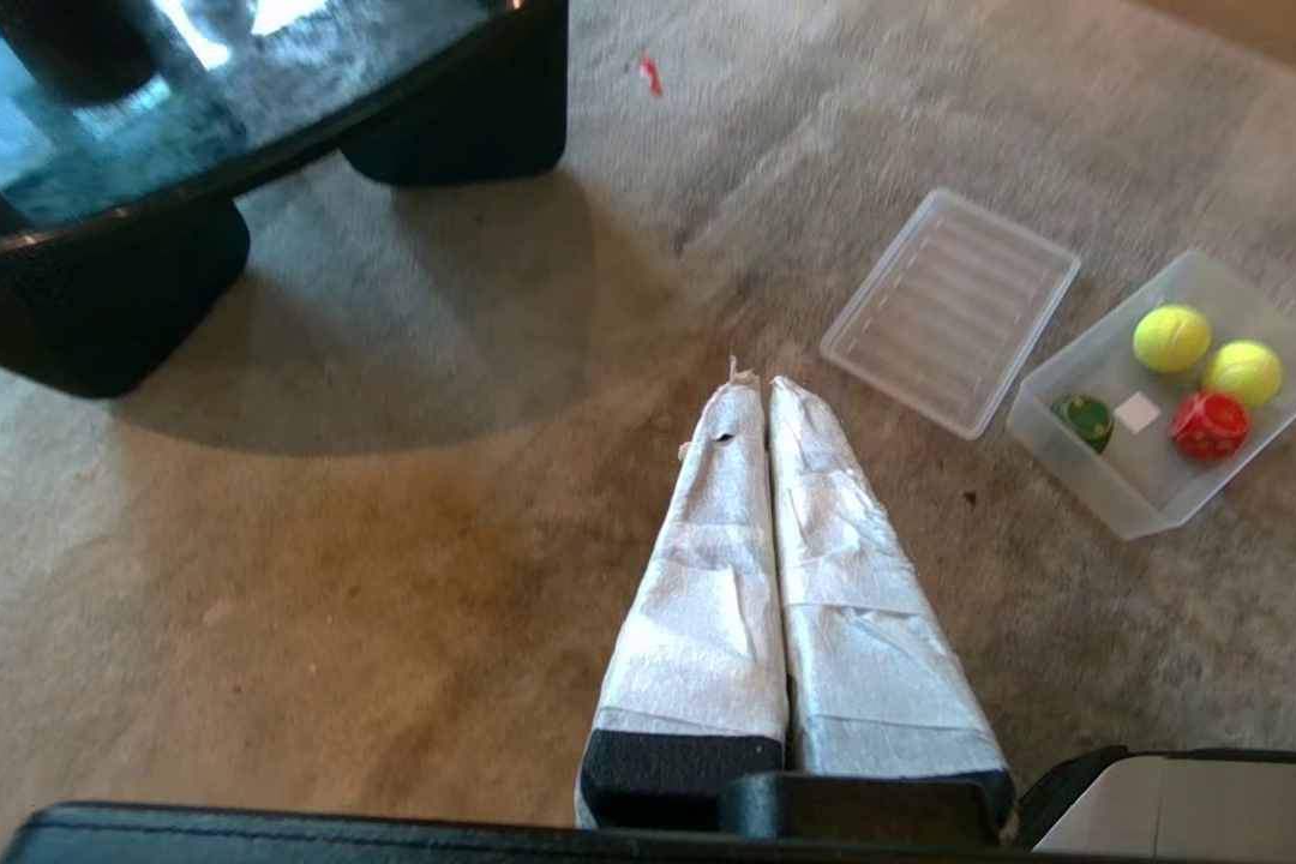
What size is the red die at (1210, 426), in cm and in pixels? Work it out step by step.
Real size ≈ 6.3 cm
Edges: (1195, 457), (1226, 395)
Size in the image = sqrt((1226 - 1195)^2 + (457 - 395)^2) = 69 px
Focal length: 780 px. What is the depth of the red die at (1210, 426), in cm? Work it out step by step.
Distance = focal length * real size / size in the image = 780 * 6.3 / 69 = 71.2 cm
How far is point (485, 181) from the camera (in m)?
0.913
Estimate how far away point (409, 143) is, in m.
0.841
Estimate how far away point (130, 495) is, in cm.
74.7
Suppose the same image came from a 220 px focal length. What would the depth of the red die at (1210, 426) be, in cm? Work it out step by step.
Distance = focal length * real size / size in the image = 220 * 6.3 / 69 = 20.1 cm
